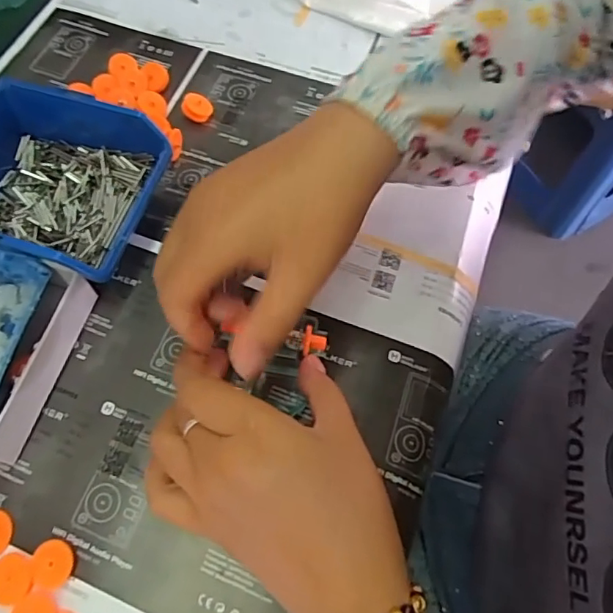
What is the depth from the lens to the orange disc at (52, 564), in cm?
26.8
